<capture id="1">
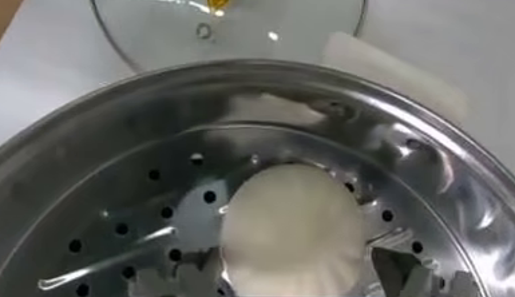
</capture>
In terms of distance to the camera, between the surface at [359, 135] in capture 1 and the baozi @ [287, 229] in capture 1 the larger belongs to the surface at [359, 135] in capture 1.
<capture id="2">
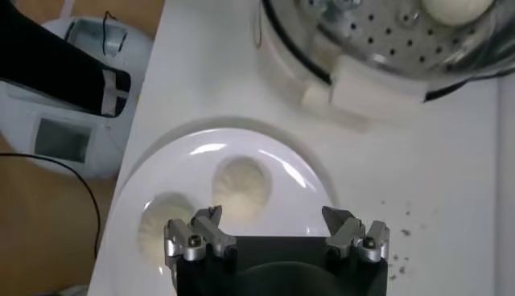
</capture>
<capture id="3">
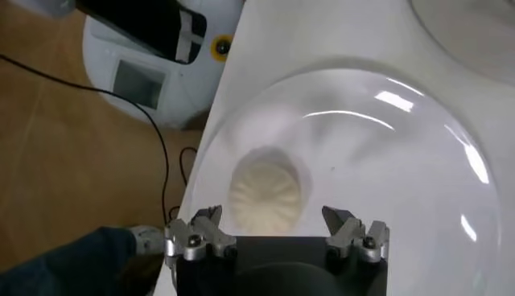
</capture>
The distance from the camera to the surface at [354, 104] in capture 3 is 28.7 cm.
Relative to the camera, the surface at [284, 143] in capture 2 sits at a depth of 41.6 cm.
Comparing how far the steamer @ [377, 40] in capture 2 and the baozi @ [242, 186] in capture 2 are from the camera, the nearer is the steamer.
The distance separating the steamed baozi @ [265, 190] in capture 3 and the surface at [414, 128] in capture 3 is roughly 17.3 cm.
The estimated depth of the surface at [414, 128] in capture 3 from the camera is 28.0 cm.
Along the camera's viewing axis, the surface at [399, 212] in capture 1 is 24.9 cm out.
